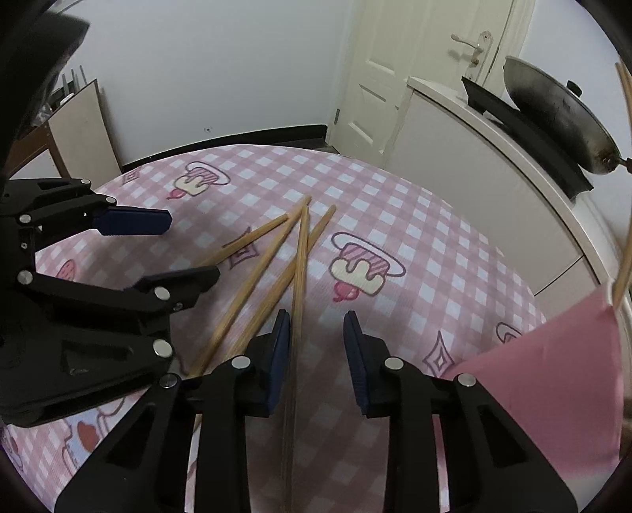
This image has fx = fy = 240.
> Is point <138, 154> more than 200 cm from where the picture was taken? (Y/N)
N
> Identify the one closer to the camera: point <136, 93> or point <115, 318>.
point <115, 318>
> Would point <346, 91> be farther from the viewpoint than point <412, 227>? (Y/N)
Y
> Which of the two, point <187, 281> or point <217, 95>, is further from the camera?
point <217, 95>
